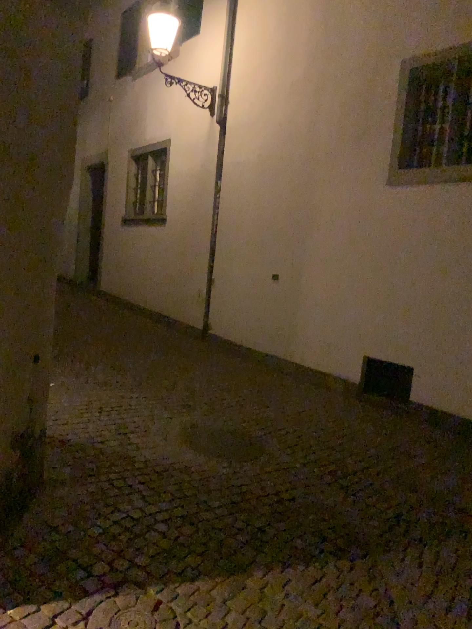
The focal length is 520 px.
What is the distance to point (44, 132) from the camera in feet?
9.16

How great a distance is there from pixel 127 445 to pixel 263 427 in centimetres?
133

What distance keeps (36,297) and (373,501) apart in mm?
2586

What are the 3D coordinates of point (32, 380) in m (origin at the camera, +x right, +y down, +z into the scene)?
(-1.16, 0.42, 2.98)

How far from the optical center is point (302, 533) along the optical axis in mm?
3117

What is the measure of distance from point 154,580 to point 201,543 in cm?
40

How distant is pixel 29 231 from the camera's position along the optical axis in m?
2.80

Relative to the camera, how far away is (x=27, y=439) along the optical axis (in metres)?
3.03

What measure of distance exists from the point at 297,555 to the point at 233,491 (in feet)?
2.43

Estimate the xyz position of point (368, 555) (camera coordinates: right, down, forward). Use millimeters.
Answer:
(760, 1408, 2975)

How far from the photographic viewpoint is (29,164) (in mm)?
2734

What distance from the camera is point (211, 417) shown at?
4.91 meters

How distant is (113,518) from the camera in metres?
3.00

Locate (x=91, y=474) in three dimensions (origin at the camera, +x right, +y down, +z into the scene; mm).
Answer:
(-961, 1111, 3490)

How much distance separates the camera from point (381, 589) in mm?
2684

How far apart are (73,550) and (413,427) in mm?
3388

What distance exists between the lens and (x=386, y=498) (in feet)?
12.0
